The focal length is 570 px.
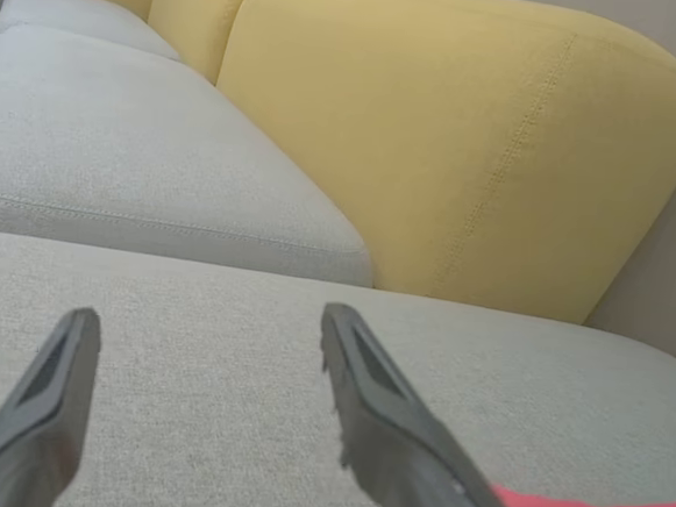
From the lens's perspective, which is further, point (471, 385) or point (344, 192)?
point (344, 192)

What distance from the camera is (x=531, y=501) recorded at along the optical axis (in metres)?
0.289

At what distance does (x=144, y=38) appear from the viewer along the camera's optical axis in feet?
5.868

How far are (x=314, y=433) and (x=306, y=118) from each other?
86.3 cm

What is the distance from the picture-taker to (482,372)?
455 millimetres

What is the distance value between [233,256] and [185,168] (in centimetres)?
14.0

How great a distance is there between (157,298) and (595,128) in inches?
22.08

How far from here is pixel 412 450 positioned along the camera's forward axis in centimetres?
7.8

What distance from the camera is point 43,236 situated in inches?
21.10

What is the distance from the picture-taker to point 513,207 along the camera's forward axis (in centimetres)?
73.6

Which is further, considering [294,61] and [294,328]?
[294,61]

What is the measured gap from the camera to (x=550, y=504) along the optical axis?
0.290 meters

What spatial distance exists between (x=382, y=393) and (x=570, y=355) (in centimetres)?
53.3

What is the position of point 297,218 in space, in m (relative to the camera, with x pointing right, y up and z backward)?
(-0.052, 0.045, -0.730)

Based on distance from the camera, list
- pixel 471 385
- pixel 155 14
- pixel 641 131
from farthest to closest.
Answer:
pixel 155 14 > pixel 641 131 > pixel 471 385

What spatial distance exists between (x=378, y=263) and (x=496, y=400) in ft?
1.424

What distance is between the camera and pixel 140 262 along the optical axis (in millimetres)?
428

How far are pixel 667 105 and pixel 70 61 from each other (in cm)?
94.1

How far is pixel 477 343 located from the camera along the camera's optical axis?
50.8 cm

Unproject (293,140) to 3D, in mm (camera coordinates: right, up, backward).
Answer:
(-87, 220, -1123)

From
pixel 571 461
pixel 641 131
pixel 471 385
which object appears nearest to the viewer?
pixel 571 461

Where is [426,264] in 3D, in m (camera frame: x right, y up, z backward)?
(0.110, -0.015, -0.781)
